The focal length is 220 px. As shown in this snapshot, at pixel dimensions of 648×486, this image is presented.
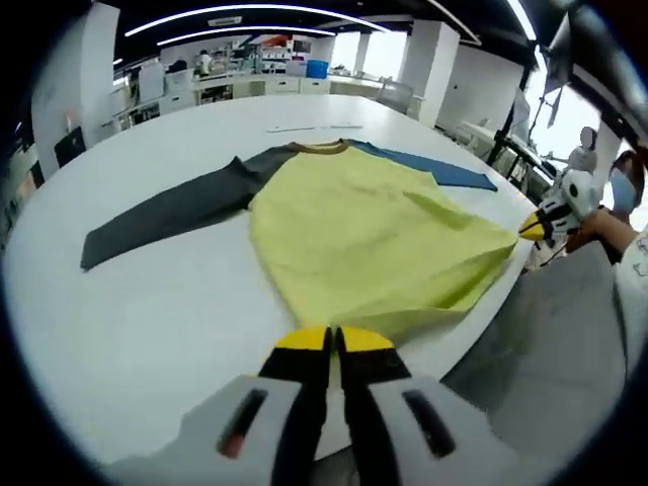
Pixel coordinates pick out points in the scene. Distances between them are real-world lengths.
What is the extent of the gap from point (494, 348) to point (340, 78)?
3.475 metres

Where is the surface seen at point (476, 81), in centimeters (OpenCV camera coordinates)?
(308.3, -334.9, 282.9)

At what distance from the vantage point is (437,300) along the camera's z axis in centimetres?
18.0

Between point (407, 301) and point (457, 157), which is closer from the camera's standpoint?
point (407, 301)

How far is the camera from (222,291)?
7.11 inches

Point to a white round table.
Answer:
(132, 314)

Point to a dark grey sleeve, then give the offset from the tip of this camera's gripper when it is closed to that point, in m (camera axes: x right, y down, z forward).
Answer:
(172,208), offset (-0.226, -0.093, 0.117)

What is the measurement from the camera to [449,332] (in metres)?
0.180

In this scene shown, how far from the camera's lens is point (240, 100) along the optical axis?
0.763 meters

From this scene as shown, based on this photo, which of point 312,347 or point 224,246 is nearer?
point 312,347

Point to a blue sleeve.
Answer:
(447, 169)

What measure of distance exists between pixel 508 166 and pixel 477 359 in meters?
2.183

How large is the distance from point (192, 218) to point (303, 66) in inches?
113.60

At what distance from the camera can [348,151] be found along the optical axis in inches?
16.77

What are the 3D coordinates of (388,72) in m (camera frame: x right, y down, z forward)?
(1.371, -4.055, 3.943)

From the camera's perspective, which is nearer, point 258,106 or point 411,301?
point 411,301

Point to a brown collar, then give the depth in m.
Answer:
(322,148), 0.411 m

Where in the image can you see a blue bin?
[317, 69]

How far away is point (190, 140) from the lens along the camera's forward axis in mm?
421

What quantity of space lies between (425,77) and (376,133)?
396.2 centimetres

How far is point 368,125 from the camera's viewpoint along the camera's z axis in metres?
0.636

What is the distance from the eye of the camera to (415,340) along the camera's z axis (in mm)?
172
